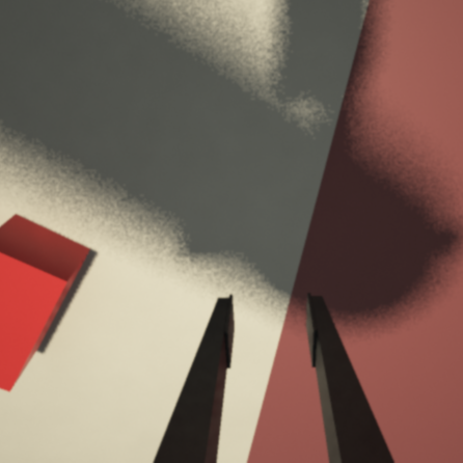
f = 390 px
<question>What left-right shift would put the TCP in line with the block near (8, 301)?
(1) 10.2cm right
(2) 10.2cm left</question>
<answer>(2)</answer>
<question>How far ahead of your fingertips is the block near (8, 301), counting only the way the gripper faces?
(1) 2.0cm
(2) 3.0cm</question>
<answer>(2)</answer>
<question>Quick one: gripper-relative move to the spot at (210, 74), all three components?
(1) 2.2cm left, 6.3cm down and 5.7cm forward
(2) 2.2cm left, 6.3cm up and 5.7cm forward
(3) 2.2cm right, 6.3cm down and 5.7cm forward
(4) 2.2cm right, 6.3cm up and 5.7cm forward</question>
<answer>(2)</answer>
